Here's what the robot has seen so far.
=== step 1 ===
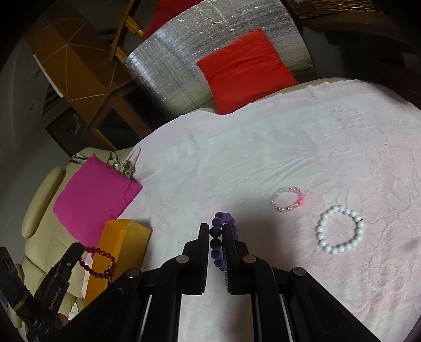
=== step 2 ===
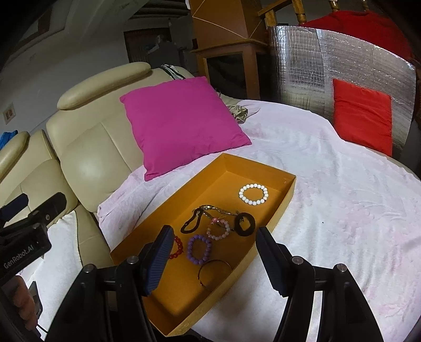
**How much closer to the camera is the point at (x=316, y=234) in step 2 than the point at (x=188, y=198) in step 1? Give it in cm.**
11.0

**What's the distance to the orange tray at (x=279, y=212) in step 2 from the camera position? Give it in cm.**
27.1

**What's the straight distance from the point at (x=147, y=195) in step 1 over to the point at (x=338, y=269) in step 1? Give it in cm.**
53.9

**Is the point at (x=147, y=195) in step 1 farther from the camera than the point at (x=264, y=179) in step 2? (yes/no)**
yes

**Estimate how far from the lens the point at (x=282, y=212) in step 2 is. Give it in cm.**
30.0

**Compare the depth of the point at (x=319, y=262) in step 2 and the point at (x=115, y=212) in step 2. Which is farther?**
point at (x=115, y=212) in step 2

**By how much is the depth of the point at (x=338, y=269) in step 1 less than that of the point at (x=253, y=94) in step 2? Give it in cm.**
72.5

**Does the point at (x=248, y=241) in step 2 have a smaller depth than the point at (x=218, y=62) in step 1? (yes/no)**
yes

